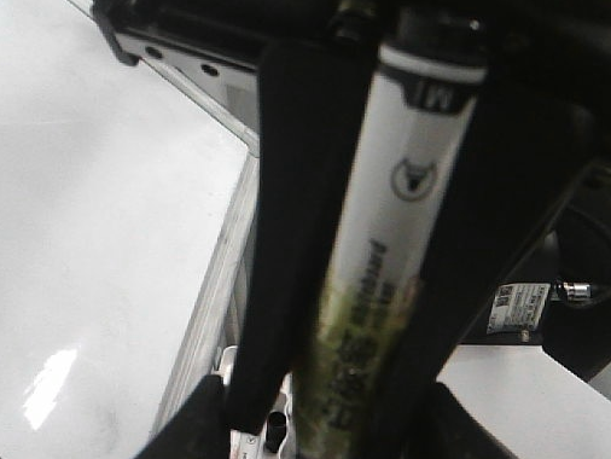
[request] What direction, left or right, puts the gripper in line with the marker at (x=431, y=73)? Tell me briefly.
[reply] My answer: right.
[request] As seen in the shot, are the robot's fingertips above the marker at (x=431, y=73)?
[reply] No.
